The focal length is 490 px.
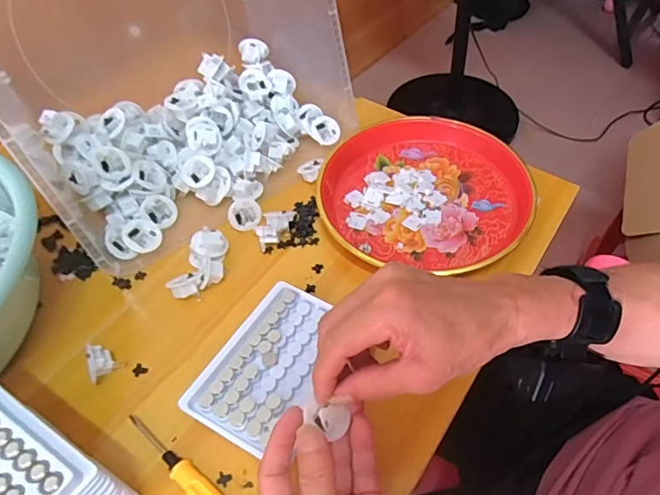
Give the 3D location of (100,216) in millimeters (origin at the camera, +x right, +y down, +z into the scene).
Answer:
(-212, -28, 506)

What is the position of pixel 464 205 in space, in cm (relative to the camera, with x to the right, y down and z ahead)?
(14.5, -4.4, 50.6)

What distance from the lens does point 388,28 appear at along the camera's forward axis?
59.82 inches

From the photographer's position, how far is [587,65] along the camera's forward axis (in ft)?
4.478

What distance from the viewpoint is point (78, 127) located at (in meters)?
0.518

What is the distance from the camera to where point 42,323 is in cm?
46.1

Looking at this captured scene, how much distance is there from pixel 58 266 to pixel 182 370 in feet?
0.537

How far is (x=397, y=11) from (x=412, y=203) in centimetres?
119.3

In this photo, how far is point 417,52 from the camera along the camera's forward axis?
1.414m

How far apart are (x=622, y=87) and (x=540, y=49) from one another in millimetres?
275

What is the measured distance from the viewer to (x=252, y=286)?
474 mm

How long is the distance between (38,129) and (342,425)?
393 mm

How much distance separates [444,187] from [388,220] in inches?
3.05

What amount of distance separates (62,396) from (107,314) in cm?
7.7

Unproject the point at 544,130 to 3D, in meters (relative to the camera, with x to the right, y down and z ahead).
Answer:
(0.577, -0.313, 1.247)

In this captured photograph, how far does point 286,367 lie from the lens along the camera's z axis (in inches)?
15.62

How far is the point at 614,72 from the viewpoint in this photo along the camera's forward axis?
1340 millimetres

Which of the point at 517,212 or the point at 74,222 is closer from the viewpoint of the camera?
the point at 74,222

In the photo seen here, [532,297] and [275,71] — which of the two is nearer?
[532,297]

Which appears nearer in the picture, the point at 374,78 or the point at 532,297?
the point at 532,297

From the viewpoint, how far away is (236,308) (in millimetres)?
464

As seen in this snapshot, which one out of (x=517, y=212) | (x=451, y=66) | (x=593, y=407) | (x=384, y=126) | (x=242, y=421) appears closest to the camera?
(x=242, y=421)

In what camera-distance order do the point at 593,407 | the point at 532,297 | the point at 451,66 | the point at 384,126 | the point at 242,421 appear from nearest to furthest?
the point at 532,297, the point at 242,421, the point at 593,407, the point at 384,126, the point at 451,66
